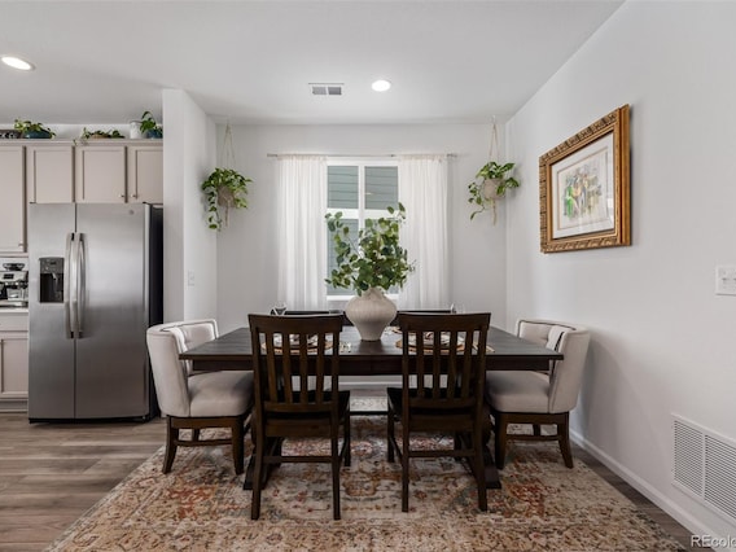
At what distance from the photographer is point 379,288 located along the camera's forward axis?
2.47 m

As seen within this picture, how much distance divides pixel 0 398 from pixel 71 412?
883mm

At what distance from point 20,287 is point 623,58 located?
211 inches

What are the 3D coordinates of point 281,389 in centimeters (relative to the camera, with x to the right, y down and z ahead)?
(-45, 59, 204)

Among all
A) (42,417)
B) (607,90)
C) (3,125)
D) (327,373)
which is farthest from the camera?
(3,125)

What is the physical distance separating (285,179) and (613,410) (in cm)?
341

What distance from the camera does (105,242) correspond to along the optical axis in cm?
315

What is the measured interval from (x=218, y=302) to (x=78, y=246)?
54.0 inches

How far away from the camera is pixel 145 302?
3.17m

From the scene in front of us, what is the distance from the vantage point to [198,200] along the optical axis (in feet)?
12.1

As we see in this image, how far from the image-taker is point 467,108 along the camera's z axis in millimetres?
3771

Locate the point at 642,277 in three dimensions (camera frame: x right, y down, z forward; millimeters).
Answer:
(1498, 11, 2178)

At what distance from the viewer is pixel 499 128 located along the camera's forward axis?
164 inches

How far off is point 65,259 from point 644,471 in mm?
4238

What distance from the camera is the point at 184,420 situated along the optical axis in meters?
2.26

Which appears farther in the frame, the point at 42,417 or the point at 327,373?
the point at 42,417

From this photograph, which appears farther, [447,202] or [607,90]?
[447,202]

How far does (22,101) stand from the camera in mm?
3494

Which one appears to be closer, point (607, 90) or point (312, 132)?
point (607, 90)

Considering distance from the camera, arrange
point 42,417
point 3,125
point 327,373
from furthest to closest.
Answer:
point 3,125 > point 42,417 > point 327,373

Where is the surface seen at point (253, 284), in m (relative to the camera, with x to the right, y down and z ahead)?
(-1.23, 0.09, 4.15)

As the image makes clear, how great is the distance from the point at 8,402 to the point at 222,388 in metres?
2.74

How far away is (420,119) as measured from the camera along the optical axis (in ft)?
13.2
